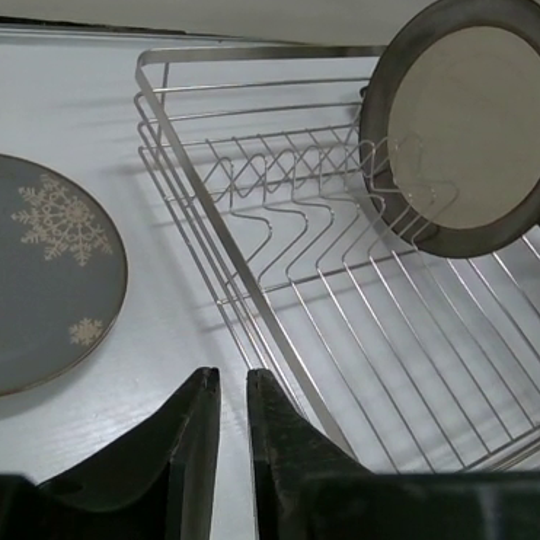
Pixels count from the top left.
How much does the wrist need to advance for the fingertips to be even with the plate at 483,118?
Close to 34 centimetres.
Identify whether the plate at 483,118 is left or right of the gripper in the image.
From what I can see, right.
